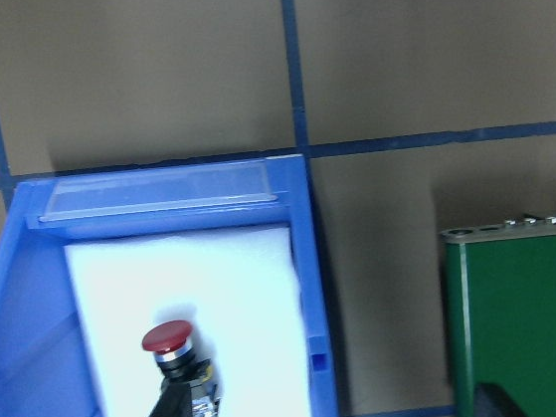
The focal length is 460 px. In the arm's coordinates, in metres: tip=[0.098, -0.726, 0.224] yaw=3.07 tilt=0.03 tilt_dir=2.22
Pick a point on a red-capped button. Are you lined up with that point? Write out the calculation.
Red-capped button: at (169, 336)
Where the gripper would land: (322, 310)
Gap right in the image ≈ -0.105 m
Gap up in the image ≈ -0.041 m
Image right, in the arm's axes = (cos(yaw), sin(yaw)) = (cos(3.07), sin(3.07)) = (-0.997, 0.072)
Image up, in the arm's axes = (-sin(yaw), cos(yaw)) = (-0.072, -0.997)
Move = gap right × image right + gap up × image up = -0.105 × (-0.997, 0.072) + (-0.041) × (-0.072, -0.997) = (0.108, 0.033) m
New position = tip + move = (0.098, -0.726) + (0.108, 0.033) = (0.206, -0.693) m
Length of the move = √(0.108² + 0.033²) = 0.113 m
Lined up (within 0.02 m)? 0.113 ≥ 0.02, so no
